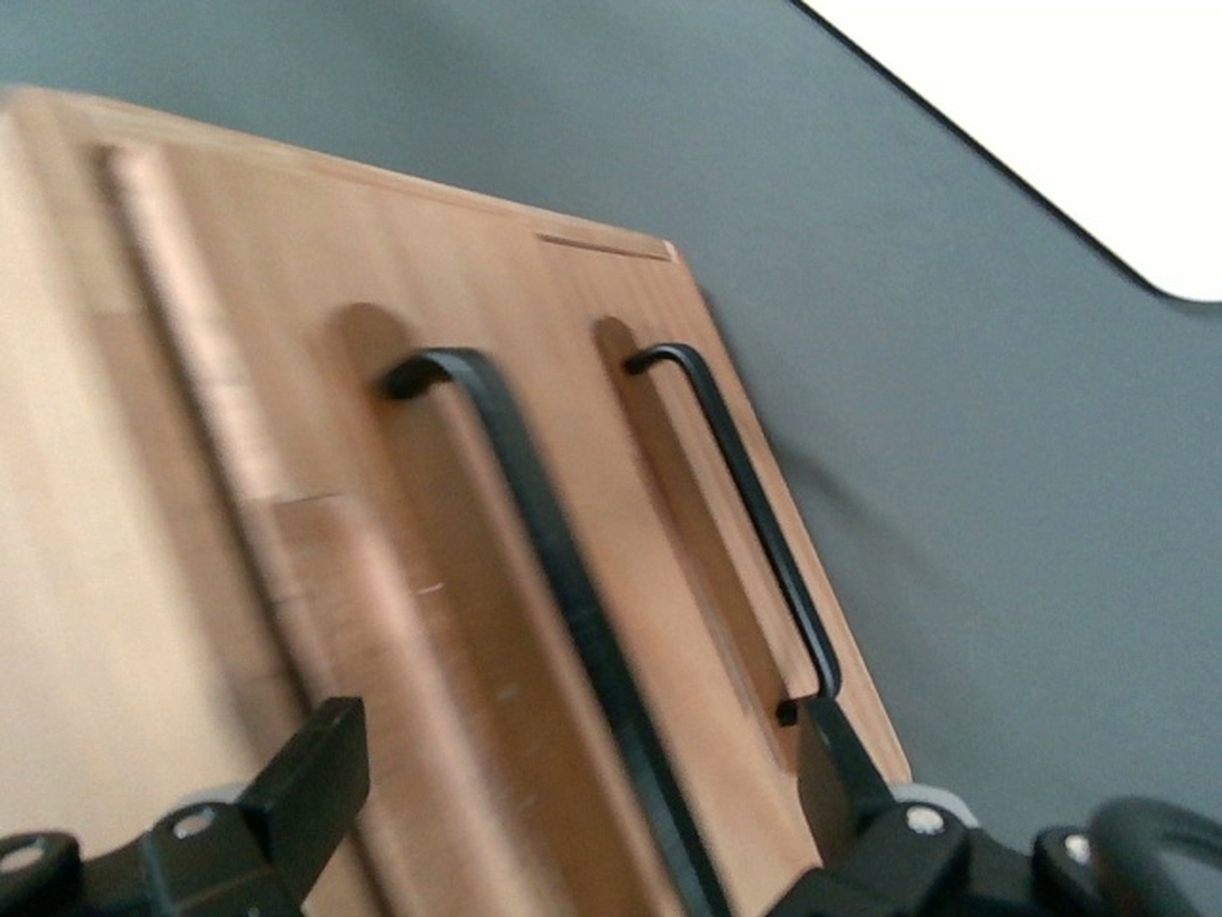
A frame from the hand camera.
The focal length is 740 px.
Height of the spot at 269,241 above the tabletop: 292 mm.
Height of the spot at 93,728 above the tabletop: 353 mm.
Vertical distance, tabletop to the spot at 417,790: 314 mm.
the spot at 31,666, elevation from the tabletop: 356 mm.
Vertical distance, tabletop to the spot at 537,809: 290 mm.
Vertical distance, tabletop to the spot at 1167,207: 0 mm.
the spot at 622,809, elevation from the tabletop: 273 mm.
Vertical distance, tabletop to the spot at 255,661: 331 mm.
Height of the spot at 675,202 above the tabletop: 0 mm.
